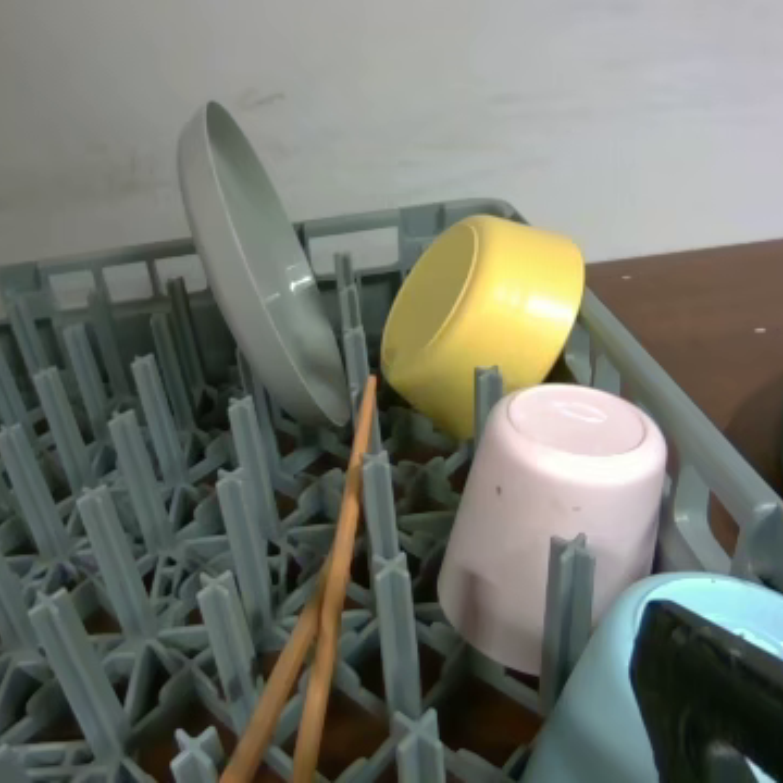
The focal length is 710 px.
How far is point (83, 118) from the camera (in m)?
0.553
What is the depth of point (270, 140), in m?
0.558
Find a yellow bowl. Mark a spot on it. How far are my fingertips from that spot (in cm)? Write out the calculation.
Where the fingertips would meet: at (287, 643), depth ≈ 9.5 cm
Yellow bowl: at (483, 312), depth ≈ 31.6 cm
Forward = object depth - fingertip depth = 31.6 - 9.5 = 22.1 cm
Right of the fingertips ≈ 8.5 cm
Down from the fingertips ≈ -7.0 cm
Total distance = sqrt(forward^2 + right^2 + down^2) = sqrt(22.1^2 + 8.5^2 + (-7.0)^2) = 24.7 cm
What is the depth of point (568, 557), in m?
0.206
